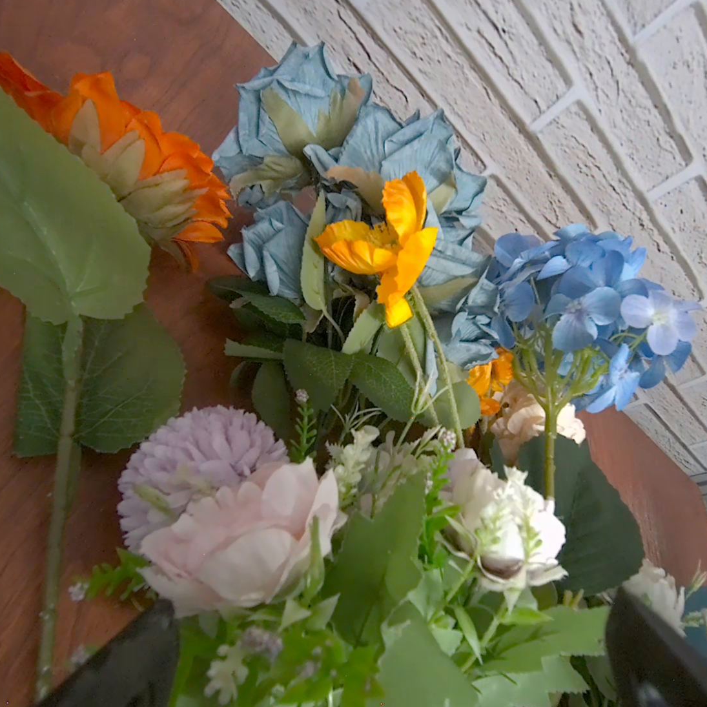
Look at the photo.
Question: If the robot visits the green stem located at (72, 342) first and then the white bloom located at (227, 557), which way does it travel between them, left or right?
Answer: right

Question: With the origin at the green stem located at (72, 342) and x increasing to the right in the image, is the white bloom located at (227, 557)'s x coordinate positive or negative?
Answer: positive

